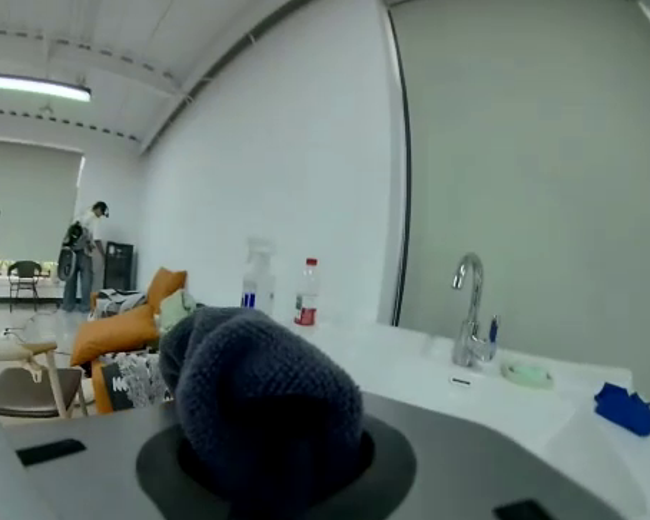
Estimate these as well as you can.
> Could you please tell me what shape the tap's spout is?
The spout is curved, arching over at the top like a hook.
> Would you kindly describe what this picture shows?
A dark, fuzzy cloth is held in front of the camera beside a white counter with a sink and bottles, while a person stands near the far end of the room.
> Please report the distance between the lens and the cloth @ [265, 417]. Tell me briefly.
It's about 5.7 cm away.
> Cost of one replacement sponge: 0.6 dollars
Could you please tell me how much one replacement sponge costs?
One replacement sponge costs 0.6 dollars.
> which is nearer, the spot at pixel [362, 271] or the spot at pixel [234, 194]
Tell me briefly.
The spot at pixel [362, 271] is the nearer one.
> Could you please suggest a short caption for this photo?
Dark towel near a sink
